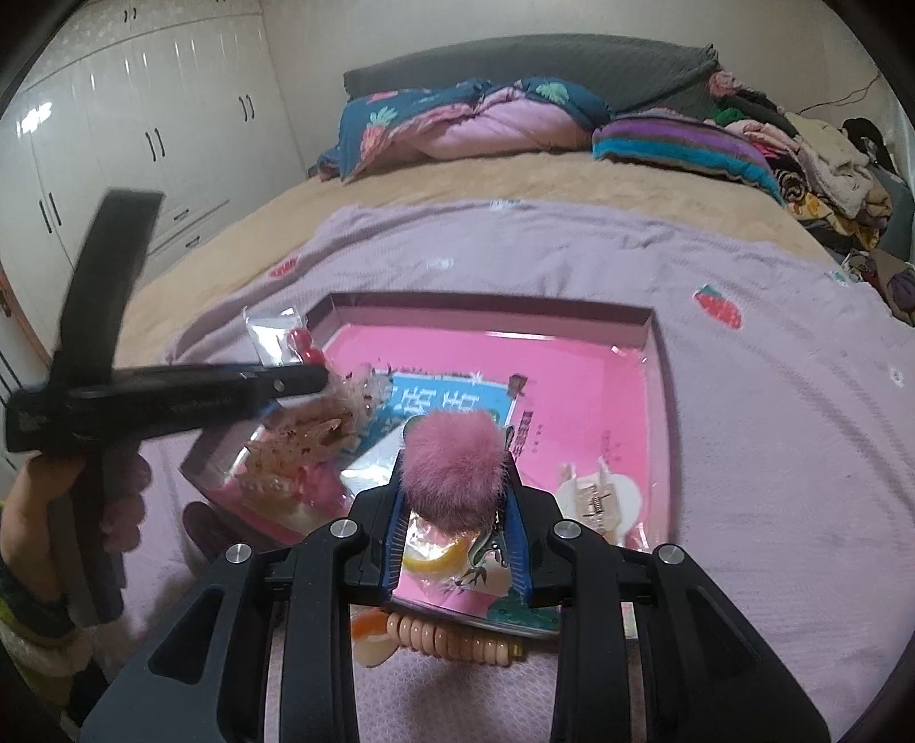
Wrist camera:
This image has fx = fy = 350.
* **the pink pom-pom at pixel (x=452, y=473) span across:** 28 mm
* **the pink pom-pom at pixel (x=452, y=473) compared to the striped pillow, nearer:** The pink pom-pom
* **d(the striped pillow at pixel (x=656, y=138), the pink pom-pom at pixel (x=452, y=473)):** 1095 mm
